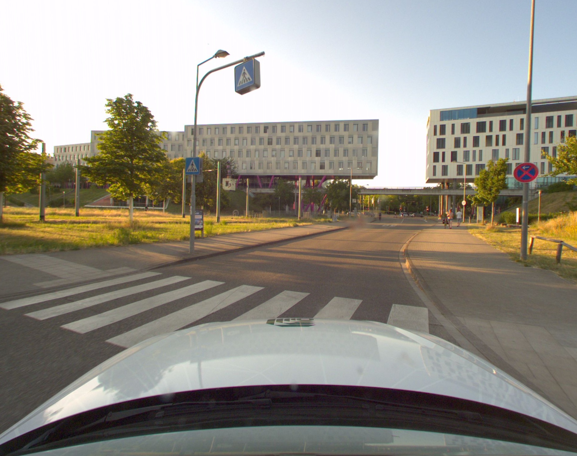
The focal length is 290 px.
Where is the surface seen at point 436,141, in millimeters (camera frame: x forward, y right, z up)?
(73727, 38119, 21971)

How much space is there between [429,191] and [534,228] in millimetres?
45971

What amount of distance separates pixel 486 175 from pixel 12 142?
29.6 m

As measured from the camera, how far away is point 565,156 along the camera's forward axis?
1220 centimetres

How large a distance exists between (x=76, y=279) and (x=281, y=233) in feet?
40.7

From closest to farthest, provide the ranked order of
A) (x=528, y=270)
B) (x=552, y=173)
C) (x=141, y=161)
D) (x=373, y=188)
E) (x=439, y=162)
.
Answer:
(x=528, y=270), (x=552, y=173), (x=141, y=161), (x=373, y=188), (x=439, y=162)

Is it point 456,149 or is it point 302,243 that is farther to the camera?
point 456,149

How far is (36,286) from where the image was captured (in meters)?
5.84

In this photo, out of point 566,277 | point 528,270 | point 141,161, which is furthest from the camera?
point 141,161

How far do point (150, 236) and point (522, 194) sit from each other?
231 feet

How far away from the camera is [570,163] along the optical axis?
37.8 ft

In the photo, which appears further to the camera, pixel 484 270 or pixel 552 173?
pixel 552 173

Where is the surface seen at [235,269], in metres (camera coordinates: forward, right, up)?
(7.43, -1.34, -1.03)

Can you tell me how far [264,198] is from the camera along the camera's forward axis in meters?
60.2

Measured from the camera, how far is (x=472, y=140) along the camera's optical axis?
70748 mm

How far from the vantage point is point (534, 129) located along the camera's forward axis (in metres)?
66.1

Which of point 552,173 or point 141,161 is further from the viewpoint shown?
point 141,161

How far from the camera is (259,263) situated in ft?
28.1

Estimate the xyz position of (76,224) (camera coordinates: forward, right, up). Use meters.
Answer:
(20.25, -14.88, 0.25)

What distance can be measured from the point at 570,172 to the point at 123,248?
1743cm

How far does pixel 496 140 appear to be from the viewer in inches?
2715

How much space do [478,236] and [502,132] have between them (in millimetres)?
69769

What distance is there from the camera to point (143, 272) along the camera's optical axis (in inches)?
280
